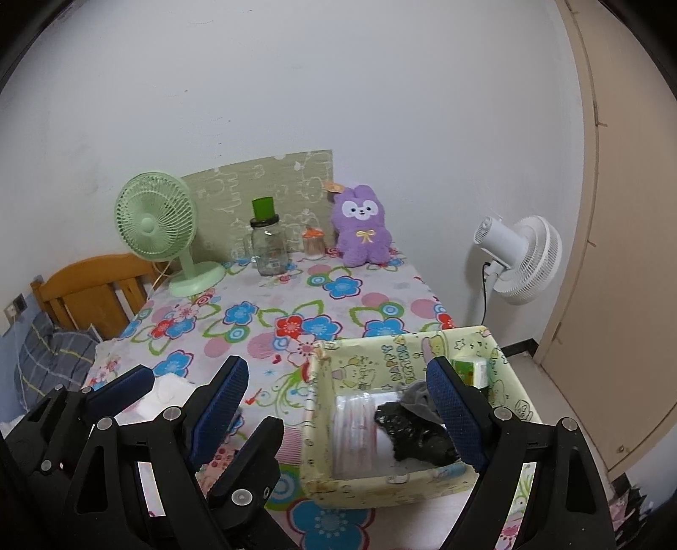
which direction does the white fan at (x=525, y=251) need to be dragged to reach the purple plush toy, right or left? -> left
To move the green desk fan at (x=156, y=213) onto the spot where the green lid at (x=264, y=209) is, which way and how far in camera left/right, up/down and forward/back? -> right: 8.4 in, up: 1.0 in, forward: 5.2 in
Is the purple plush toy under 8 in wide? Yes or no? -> yes
